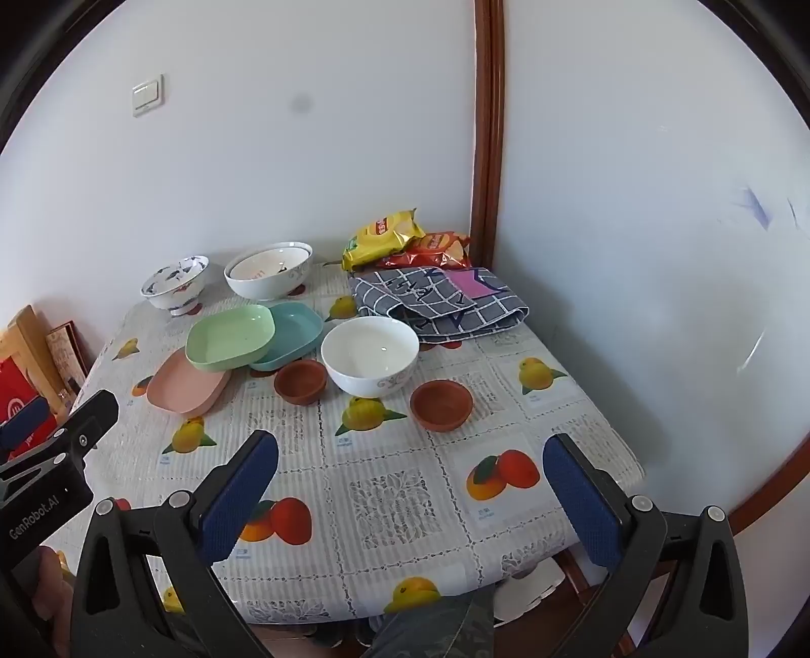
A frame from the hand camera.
How wide does the hand have to open to take the white bowl at x=369, y=355?
Options: 22 cm | 12 cm
Answer: 12 cm
hey which is further back, the white bowl at x=369, y=355 or the teal plate at x=299, y=327
Options: the teal plate | the white bowl
Answer: the teal plate
How much distance lies between the green plate at x=229, y=339 and the yellow crisp bag at x=386, y=236, point to point?
Options: 62 cm | 36 cm
Answer: 36 cm
Estimate the distance between the camera and the grey checked cloth.
Options: 83 cm | 133 cm | 51 cm
Answer: 51 cm
What is the distance between the camera and the green plate at x=229, y=339?
Options: 6 cm | 43 cm | 11 cm | 22 cm
Answer: 43 cm
What's the distance to the yellow crisp bag from the camera position?
Options: 208 cm | 61 cm | 386 cm | 113 cm
Answer: 61 cm
